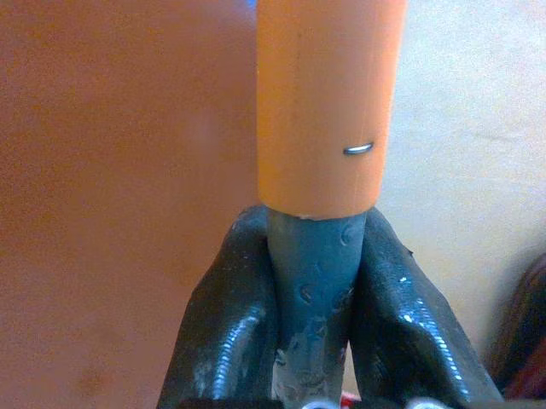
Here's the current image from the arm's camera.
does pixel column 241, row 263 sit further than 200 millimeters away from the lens no
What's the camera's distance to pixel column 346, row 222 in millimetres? 62 millimeters
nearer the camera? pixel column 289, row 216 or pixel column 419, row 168 pixel column 289, row 216
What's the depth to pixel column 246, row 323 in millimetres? 60 millimeters
